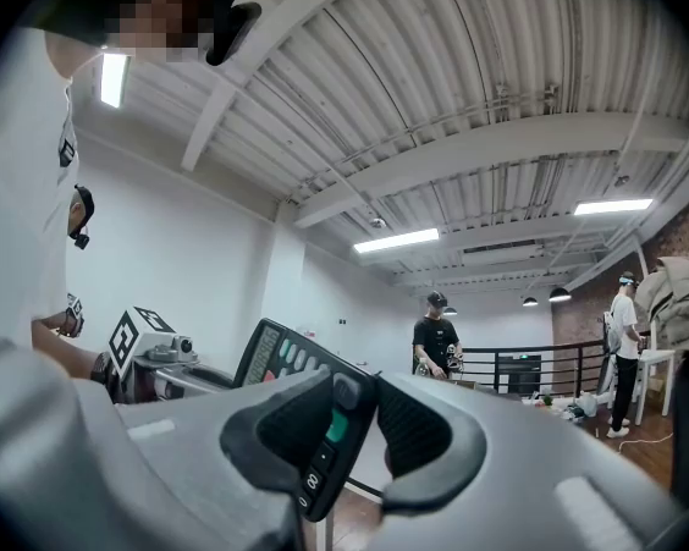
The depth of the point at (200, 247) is 74.9 inches.
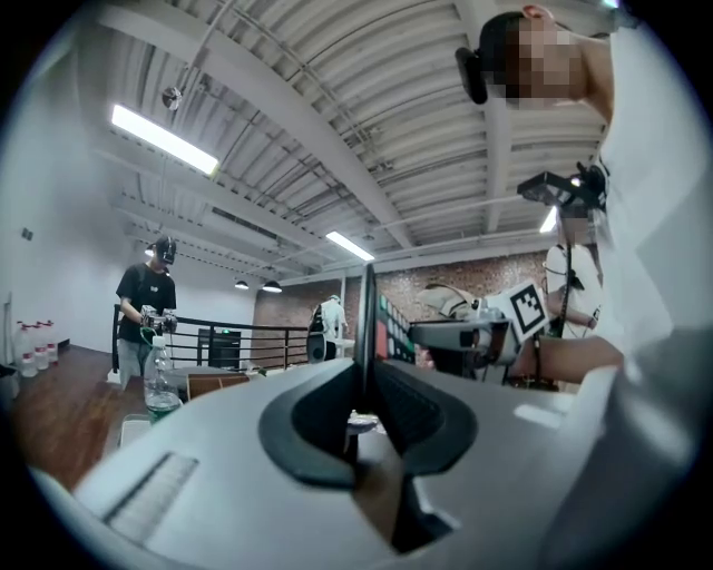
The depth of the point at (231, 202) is 85.3 inches.
